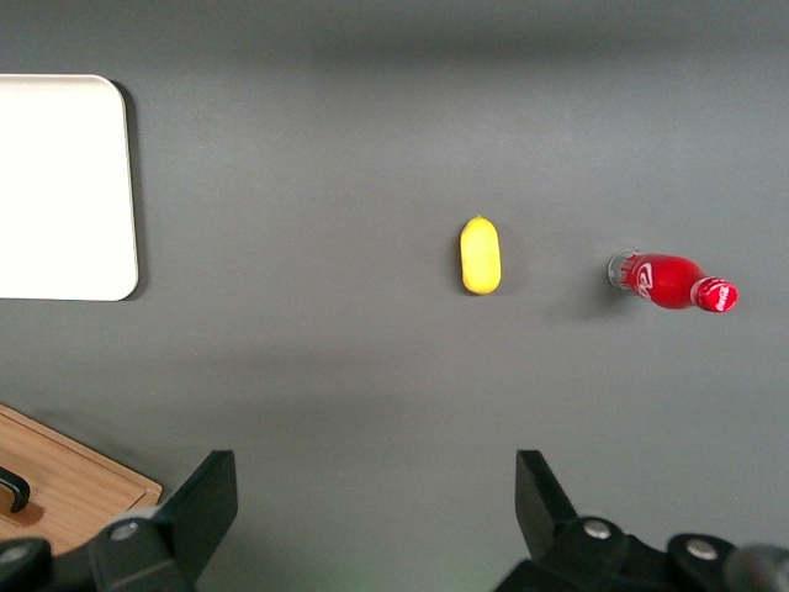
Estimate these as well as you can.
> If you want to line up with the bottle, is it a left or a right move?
Right
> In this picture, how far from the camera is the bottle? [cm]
43.6 cm
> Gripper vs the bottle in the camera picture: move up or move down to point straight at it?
Up
